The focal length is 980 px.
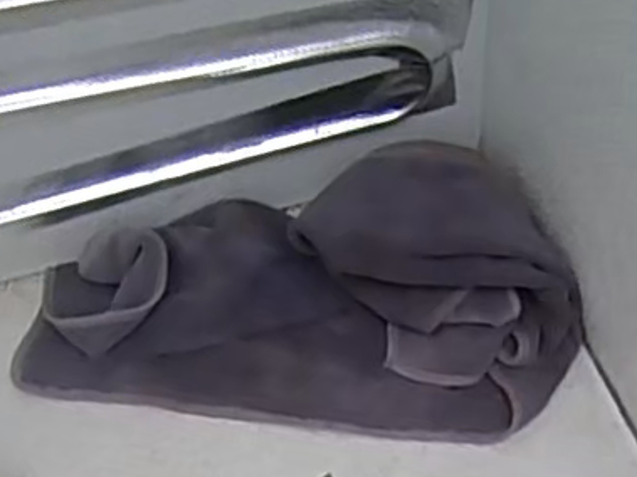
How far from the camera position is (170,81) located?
0.560 meters

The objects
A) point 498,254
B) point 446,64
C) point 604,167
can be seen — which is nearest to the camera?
point 604,167

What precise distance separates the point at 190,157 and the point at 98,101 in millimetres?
69

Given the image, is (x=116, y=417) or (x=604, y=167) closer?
(x=604, y=167)

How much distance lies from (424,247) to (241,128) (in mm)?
142

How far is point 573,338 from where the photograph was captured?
0.557 metres

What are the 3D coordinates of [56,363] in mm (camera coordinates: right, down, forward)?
(-155, 74, 583)

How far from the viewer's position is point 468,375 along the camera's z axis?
0.553 m

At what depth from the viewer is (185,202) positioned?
63.9cm

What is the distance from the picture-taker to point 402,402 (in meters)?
0.553

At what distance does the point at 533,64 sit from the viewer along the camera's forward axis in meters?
0.547

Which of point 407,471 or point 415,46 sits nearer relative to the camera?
point 407,471

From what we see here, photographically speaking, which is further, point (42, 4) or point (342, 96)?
point (342, 96)

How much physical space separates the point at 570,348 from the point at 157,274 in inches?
9.54

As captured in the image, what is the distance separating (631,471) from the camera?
0.521 meters

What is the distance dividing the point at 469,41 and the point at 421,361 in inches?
7.97

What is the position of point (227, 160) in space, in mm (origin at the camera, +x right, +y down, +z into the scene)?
(-57, -49, 618)

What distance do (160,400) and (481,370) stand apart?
186 millimetres

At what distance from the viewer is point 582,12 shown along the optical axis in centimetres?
47.0

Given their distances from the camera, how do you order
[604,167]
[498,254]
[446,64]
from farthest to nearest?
[446,64], [498,254], [604,167]

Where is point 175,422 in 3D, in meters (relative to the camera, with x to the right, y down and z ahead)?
(-0.082, 0.106, 0.563)

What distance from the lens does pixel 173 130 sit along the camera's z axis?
1.922 ft

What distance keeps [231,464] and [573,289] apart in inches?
8.57
